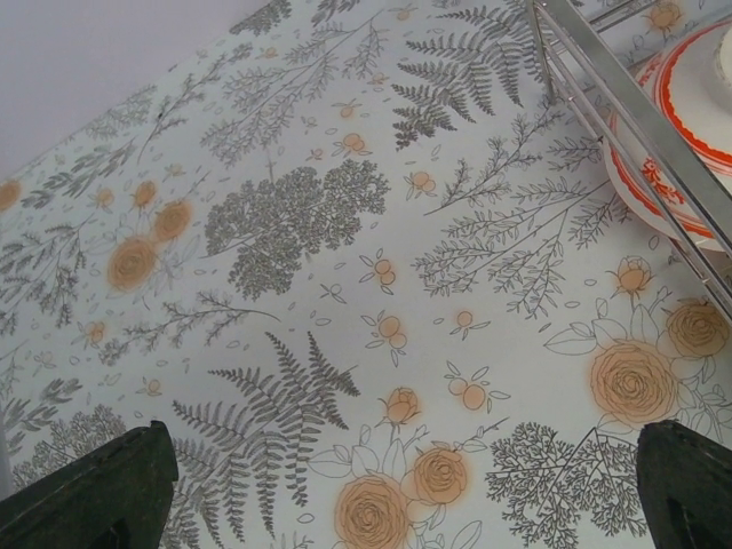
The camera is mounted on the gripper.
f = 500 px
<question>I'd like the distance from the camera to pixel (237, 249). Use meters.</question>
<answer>0.333</answer>
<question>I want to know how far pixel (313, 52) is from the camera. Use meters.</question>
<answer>0.374</answer>
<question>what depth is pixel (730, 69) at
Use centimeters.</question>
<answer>18.3</answer>
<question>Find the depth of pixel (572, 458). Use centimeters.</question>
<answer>23.1</answer>
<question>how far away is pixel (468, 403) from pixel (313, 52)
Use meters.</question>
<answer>0.279</answer>
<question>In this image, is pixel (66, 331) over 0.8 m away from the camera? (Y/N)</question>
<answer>N</answer>
